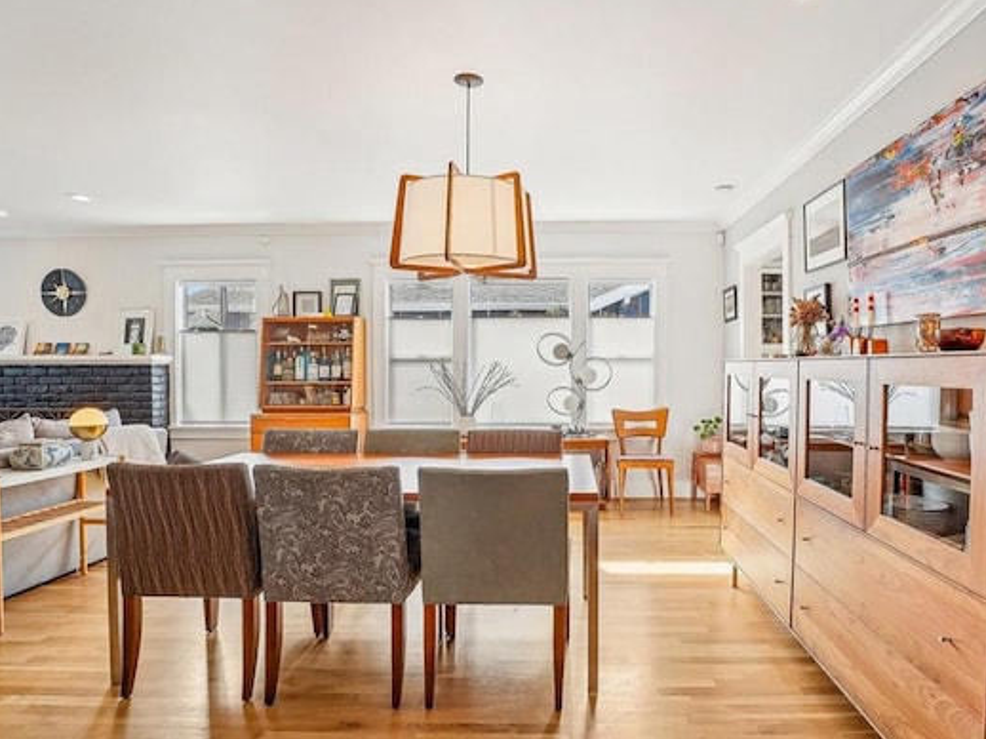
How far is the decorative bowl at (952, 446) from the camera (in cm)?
165.4
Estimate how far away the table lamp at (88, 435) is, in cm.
335.4
